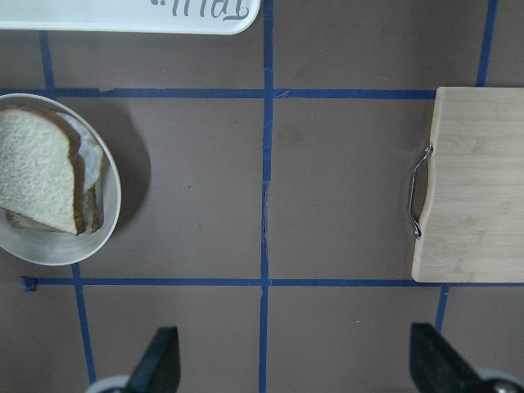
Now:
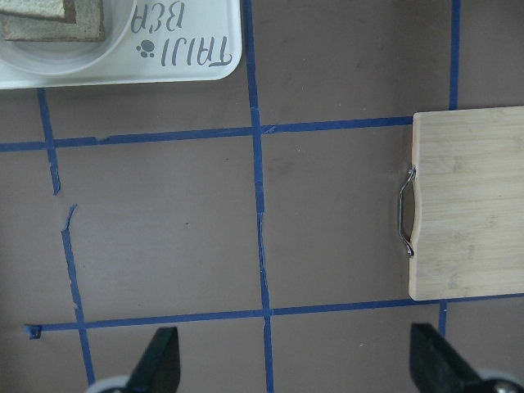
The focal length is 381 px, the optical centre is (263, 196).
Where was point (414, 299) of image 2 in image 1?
[416, 280]
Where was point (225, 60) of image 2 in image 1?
[241, 14]
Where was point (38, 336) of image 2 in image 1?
[34, 289]
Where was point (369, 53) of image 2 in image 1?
[397, 18]
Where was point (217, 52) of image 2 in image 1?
[233, 5]
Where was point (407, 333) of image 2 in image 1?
[405, 313]
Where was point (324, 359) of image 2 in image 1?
[319, 333]
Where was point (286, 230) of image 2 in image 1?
[292, 201]
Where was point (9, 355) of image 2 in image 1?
[4, 306]
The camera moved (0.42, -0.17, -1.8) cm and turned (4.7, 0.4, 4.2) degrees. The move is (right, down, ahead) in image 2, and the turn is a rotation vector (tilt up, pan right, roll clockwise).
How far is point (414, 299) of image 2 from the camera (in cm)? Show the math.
In image 1: (416, 280)
Lens distortion: small
Without the rotation = (416, 280) rotated by (-4.7, -0.4, -4.2) degrees = (423, 301)
Disparity in x = 423 − 414 = 9 px, too small to triangulate
Depth by eye ≈ 49.3 cm
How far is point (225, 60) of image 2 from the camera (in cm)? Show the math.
In image 1: (241, 14)
Lens distortion: small
Without the rotation = (241, 14) rotated by (-4.7, -0.4, -4.2) degrees = (227, 53)
Disparity in y = 53 − 60 = -7 px, too small to triangulate
Depth by eye ≈ 43.4 cm
